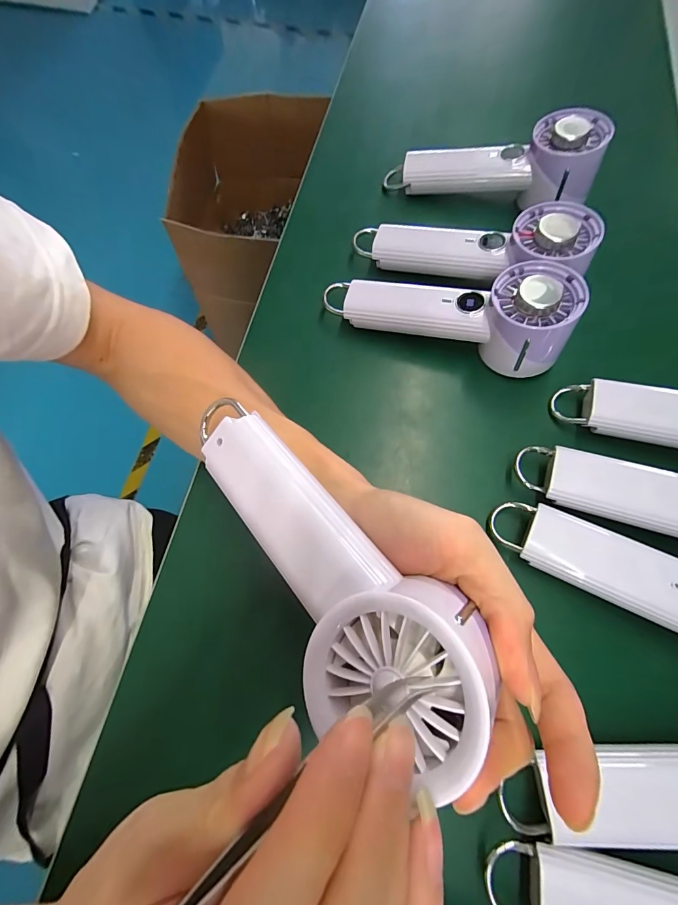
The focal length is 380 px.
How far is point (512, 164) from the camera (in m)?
0.347
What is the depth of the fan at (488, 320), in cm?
31.7
